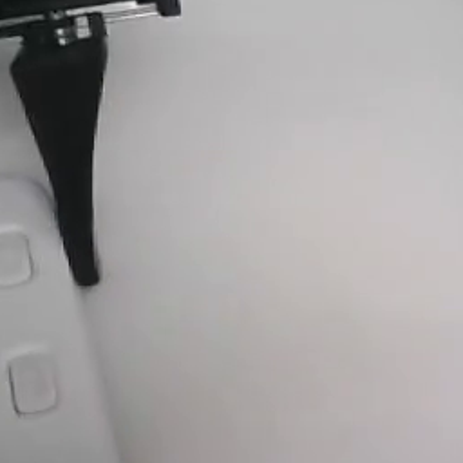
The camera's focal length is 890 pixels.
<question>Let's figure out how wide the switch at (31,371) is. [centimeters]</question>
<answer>Approximately 1.2 centimeters.</answer>
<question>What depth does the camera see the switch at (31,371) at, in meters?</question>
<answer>Close to 0.248 meters.</answer>
